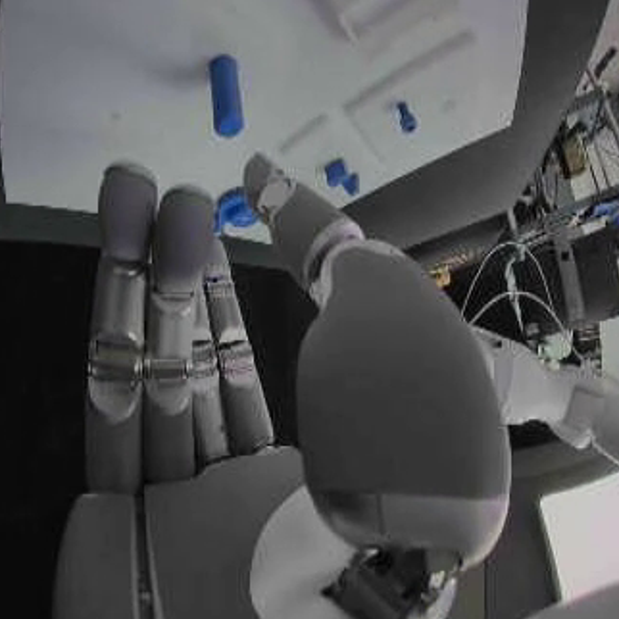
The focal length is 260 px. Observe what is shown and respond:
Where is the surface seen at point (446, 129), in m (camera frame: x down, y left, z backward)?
(-0.152, -0.153, -0.233)

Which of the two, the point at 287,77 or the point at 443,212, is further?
the point at 443,212

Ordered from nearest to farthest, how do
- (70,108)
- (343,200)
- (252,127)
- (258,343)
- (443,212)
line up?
(70,108) < (252,127) < (343,200) < (443,212) < (258,343)

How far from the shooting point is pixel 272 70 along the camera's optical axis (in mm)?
139

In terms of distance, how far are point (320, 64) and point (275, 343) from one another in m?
0.95

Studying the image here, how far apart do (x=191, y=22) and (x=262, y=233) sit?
0.922ft

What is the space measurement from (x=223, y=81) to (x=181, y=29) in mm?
35

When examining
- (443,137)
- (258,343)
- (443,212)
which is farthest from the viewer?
(258,343)

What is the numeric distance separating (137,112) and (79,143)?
52mm

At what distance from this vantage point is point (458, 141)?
10.19 inches

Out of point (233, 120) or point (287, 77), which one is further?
point (287, 77)

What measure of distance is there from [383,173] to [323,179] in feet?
0.27

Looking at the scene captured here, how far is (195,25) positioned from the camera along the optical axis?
0.09 meters

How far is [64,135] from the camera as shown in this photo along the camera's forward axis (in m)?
0.11

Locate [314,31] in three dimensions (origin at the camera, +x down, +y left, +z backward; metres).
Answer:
(-0.133, -0.007, -0.120)

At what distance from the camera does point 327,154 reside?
23.8 centimetres

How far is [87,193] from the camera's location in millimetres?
167

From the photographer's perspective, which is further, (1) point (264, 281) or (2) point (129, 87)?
(1) point (264, 281)

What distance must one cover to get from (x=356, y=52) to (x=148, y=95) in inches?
5.52

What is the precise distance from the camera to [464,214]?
0.54 metres

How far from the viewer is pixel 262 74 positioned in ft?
0.46

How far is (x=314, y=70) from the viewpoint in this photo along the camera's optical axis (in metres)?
0.15

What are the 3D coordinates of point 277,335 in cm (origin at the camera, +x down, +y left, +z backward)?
(8.7, 13.2, -106.7)
